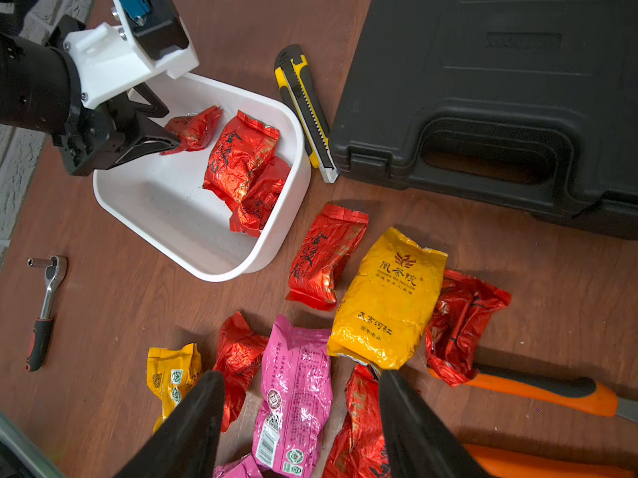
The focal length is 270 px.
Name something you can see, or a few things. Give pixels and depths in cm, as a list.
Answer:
- yellow-orange foil sachet [388,298]: 21.4 cm
- small ratchet wrench [44,306]: 36.2 cm
- black hard case [513,104]: 18.2 cm
- white label [268,443]: 22.2 cm
- yellow-and-black utility knife [306,108]: 28.8 cm

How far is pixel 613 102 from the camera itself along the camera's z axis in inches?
6.61

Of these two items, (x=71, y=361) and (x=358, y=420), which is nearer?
(x=358, y=420)

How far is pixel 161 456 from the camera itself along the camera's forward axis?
2.32 inches

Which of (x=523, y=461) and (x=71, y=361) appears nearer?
(x=523, y=461)

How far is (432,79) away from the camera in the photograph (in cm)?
19.9

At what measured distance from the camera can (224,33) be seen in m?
0.354

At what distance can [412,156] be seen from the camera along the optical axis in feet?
0.654

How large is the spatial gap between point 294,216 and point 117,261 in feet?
0.881

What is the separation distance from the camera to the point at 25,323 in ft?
1.258

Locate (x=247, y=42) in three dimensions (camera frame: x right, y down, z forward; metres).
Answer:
(-0.093, -0.237, 0.339)

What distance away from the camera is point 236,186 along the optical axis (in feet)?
0.924

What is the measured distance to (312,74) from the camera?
0.303 meters

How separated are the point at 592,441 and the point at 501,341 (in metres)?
0.074

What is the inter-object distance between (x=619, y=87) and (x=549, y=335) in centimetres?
15.7

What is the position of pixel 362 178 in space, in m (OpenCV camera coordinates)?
(0.038, -0.052, 0.247)

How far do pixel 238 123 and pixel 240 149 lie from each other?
0.095 ft
